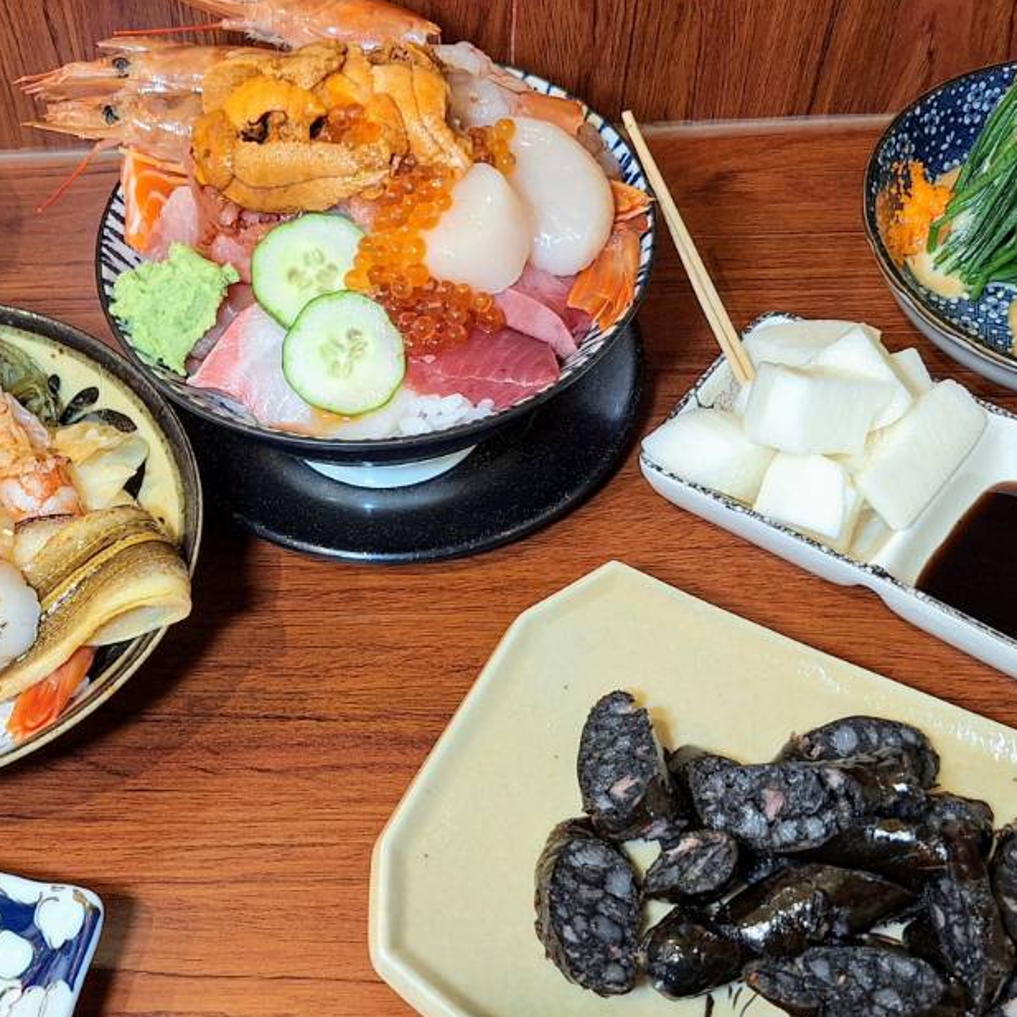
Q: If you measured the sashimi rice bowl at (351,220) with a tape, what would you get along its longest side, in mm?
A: approx. 184 mm
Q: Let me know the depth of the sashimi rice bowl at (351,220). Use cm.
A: approx. 57.3 cm
